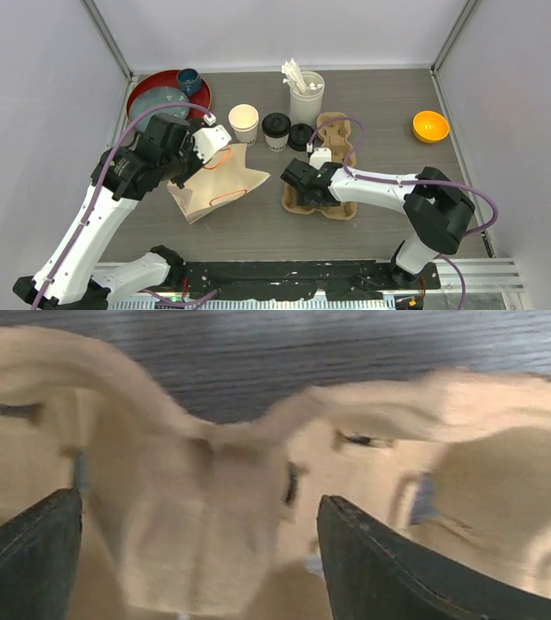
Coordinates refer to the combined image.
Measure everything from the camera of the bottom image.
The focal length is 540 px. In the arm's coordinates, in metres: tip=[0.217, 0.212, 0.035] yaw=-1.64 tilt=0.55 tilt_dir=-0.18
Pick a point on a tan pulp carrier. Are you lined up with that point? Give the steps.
Tan pulp carrier: pixel (206, 463)
Going straight down, the gripper lands at: (197, 512)
Error right in the picture ~ 0.002 m
Error up in the picture ~ 0.021 m
Picture right, in the arm's axes = (cos(yaw), sin(yaw)) = (cos(-1.64), sin(-1.64)) = (-0.069, -0.998)
Picture up, in the arm's axes = (-sin(yaw), cos(yaw)) = (0.998, -0.069)
Move = error right * picture right + error up * picture up = 0.002 * (-0.069, -0.998) + 0.021 * (0.998, -0.069) = (0.021, -0.003) m
Goal = tip + move = (0.217, 0.212) + (0.021, -0.003) = (0.238, 0.209) m
Length of the move = sqrt(0.021**2 + (-0.003)**2) = 0.021 m
Lined up (within 0.02 m)? 0.021 >= 0.02, so no
